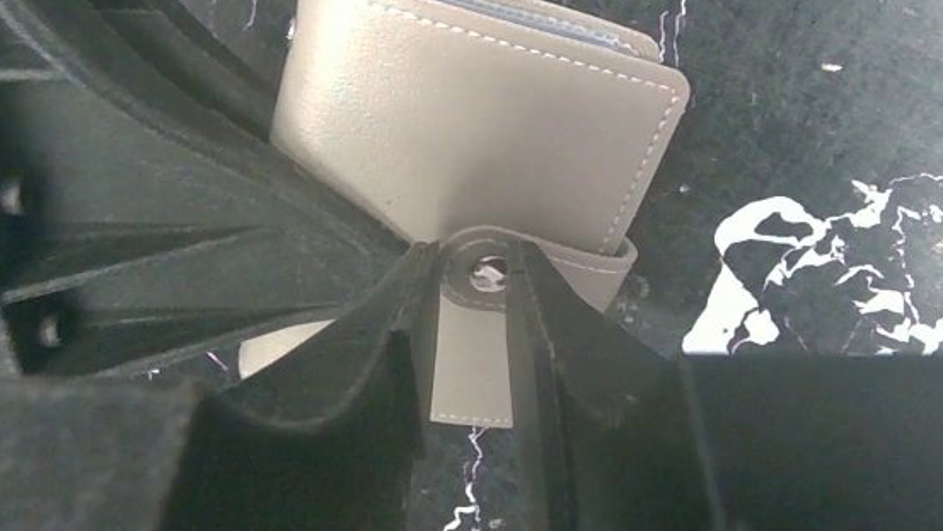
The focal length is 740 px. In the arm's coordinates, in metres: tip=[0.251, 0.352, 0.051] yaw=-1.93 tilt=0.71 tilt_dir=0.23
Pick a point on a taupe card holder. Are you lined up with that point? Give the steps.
Taupe card holder: pixel (490, 96)
Spot straight below the gripper: (489, 241)
Offset right in the picture ~ 0.002 m
Offset up in the picture ~ 0.033 m
Picture right, in the arm's axes = (cos(yaw), sin(yaw)) = (cos(-1.93), sin(-1.93)) = (-0.352, -0.936)
Picture up, in the arm's axes = (-sin(yaw), cos(yaw)) = (0.936, -0.352)
Move = offset right * picture right + offset up * picture up = 0.002 * (-0.352, -0.936) + 0.033 * (0.936, -0.352) = (0.030, -0.013) m
Goal = tip + move = (0.251, 0.352) + (0.030, -0.013) = (0.281, 0.339) m
Length of the move = sqrt(0.030**2 + (-0.013)**2) = 0.033 m
Lined up (within 0.02 m)? 0.033 >= 0.02, so no
